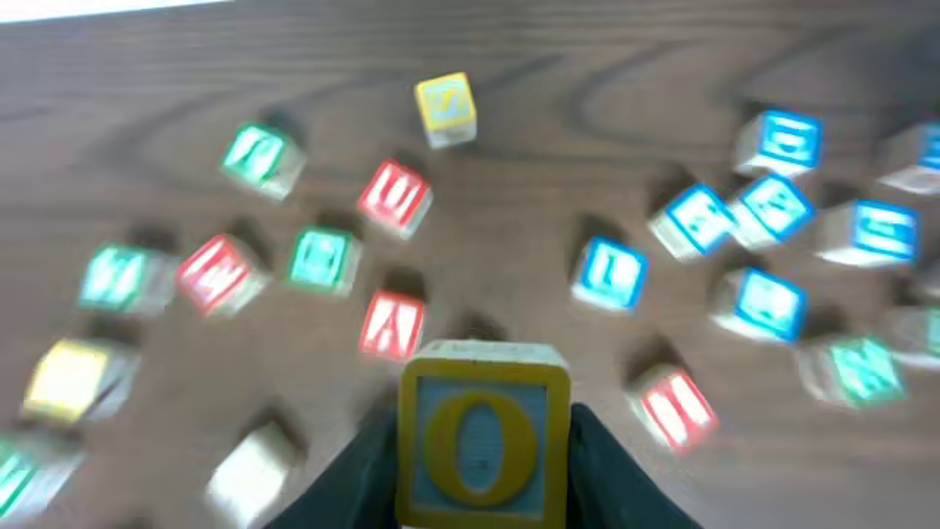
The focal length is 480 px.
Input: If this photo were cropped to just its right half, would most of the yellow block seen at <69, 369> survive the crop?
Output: no
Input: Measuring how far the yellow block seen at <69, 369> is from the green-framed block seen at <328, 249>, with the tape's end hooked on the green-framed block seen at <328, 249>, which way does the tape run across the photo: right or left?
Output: left
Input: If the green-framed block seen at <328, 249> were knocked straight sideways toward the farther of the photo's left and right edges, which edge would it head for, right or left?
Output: right
